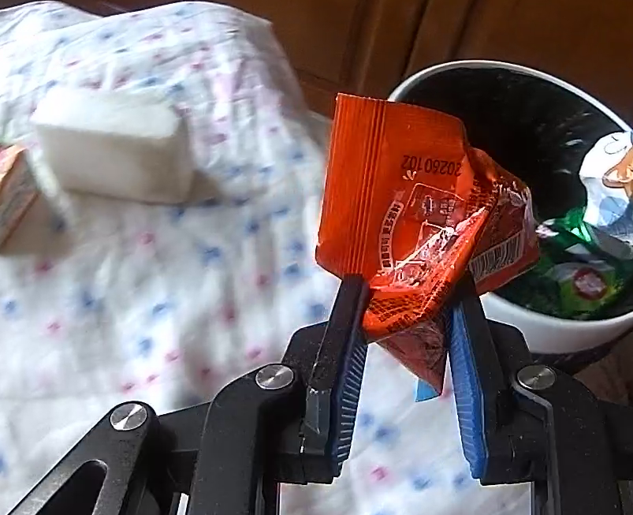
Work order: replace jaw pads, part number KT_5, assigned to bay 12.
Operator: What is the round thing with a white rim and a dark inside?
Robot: It looks like a bin with some wrappers in it.
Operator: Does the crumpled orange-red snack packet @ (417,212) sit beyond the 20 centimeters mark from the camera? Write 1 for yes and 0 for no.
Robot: 0
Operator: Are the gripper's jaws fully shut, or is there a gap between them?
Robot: The jaws are partly open, with a gap between them.
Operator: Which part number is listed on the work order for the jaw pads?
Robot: The part number listed is KT_5.
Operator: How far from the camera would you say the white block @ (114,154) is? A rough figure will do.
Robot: It's roughly 20 centimeters from the lens.
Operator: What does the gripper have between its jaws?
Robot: It has a crumpled orange-red packet between its jaws.
